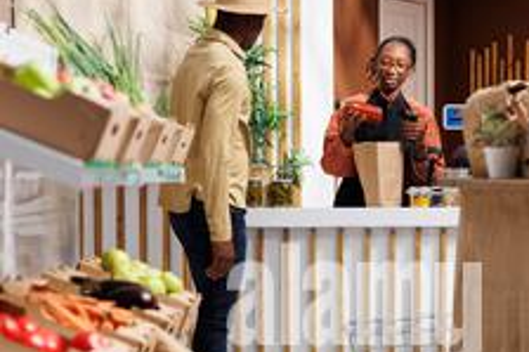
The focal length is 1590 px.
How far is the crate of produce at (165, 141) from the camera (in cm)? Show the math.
Edge pixels: (172, 120), (157, 164)
True size ≈ 12.1 cm
Size in the image = √((172 − 157)² + (164 − 120)²) = 46 px
Distance = focal length × true size ÷ size in the image = 1590 × 12.1 ÷ 46 = 418.2 cm
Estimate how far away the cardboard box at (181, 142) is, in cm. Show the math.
Edge pixels: (186, 125), (175, 165)
True size ≈ 11.4 cm
Size in the image = √((186 − 175)² + (165 − 125)²) = 41 px
Distance = focal length × true size ÷ size in the image = 1590 × 11.4 ÷ 41 = 442.1 cm
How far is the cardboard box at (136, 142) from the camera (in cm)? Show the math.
Edge pixels: (143, 112), (126, 165)
True size ≈ 11.8 cm
Size in the image = √((143 − 126)² + (165 − 112)²) = 56 px
Distance = focal length × true size ÷ size in the image = 1590 × 11.8 ÷ 56 = 335.0 cm
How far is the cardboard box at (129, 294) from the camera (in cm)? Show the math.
Edge pixels: (79, 261), (196, 317)
True size ≈ 36.8 cm
Size in the image = √((196 − 79)² + (317 − 261)²) = 130 px
Distance = focal length × true size ÷ size in the image = 1590 × 36.8 ÷ 130 = 450.1 cm
